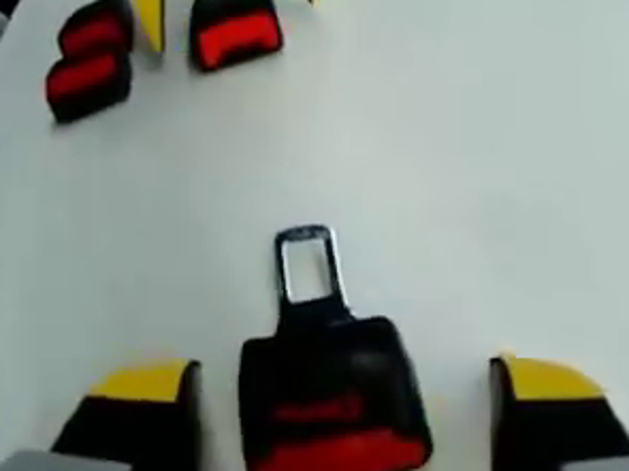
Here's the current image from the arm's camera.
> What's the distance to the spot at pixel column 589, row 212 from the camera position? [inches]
It's 6.3 inches away.
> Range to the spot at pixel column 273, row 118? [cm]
21.2 centimeters.
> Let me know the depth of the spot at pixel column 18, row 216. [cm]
20.2 centimeters.
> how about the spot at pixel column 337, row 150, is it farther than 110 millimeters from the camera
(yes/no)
yes
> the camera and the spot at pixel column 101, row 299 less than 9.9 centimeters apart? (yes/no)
no
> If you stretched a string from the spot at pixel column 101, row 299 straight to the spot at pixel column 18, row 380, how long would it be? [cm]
I'd say 5.4 centimeters.
